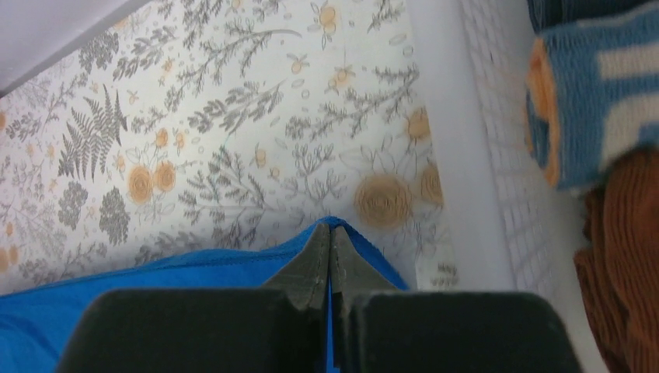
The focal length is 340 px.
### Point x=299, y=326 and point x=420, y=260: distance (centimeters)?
17.8 centimeters

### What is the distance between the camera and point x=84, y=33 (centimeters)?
39.4 centimeters

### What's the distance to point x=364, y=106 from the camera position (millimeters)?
229 millimeters

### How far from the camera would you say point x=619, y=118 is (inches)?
4.2 inches

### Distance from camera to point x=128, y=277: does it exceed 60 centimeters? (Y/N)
N

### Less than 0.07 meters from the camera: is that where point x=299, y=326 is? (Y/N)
Y

